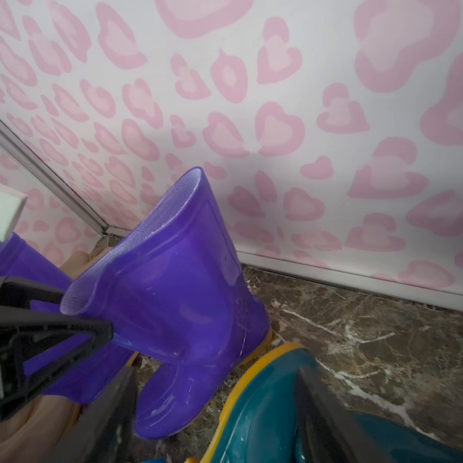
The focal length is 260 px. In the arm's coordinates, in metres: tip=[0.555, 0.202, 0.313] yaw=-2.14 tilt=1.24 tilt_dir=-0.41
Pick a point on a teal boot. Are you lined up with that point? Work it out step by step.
Teal boot: at (266, 401)
Where the gripper would land if lowered vertically: (323, 455)
Error right in the picture ≈ -0.040 m
Error up in the picture ≈ 0.038 m
Picture right, in the arm's axes = (cos(yaw), sin(yaw)) = (cos(-2.14), sin(-2.14)) = (-0.539, -0.842)
Picture up, in the arm's axes = (-sin(yaw), cos(yaw)) = (0.842, -0.539)
Move = error right × picture right + error up × picture up = -0.040 × (-0.539, -0.842) + 0.038 × (0.842, -0.539) = (0.054, 0.013) m
New position = tip + move = (0.555, 0.202) + (0.054, 0.013) = (0.609, 0.215) m
Distance to move = √(0.054² + 0.013²) = 0.056 m
Lined up (within 0.02 m)? 0.056 ≥ 0.02, so no
